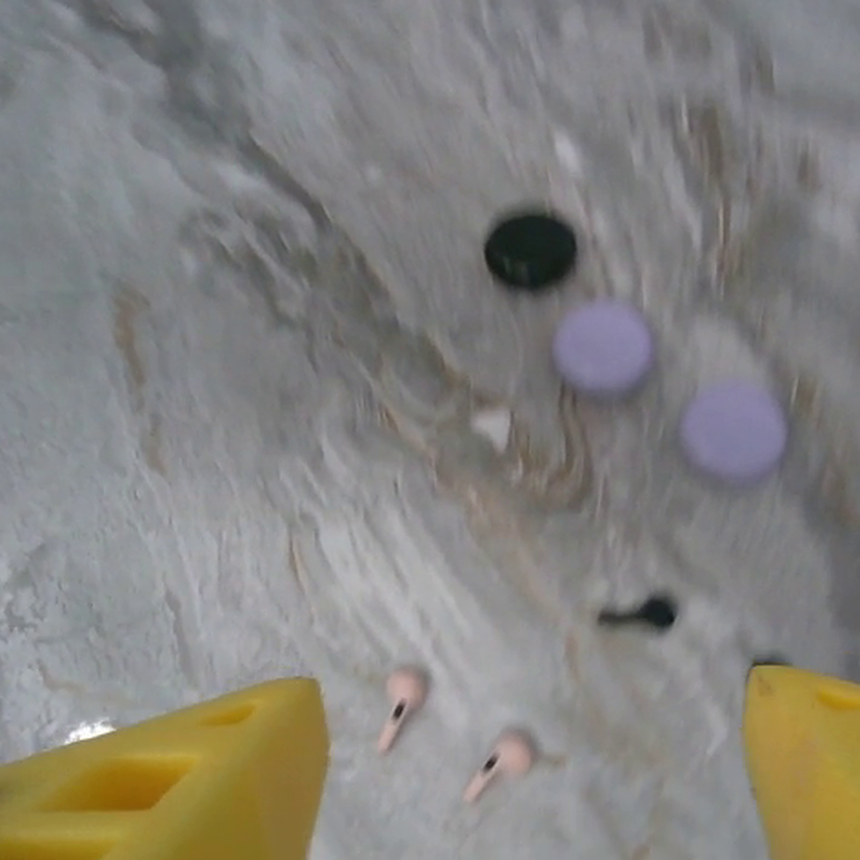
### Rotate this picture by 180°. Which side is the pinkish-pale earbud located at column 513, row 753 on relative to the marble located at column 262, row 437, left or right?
Left

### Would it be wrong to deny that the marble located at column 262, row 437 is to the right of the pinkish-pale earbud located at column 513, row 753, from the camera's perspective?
No

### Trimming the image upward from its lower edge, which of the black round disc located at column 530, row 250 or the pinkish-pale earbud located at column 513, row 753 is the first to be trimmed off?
The pinkish-pale earbud

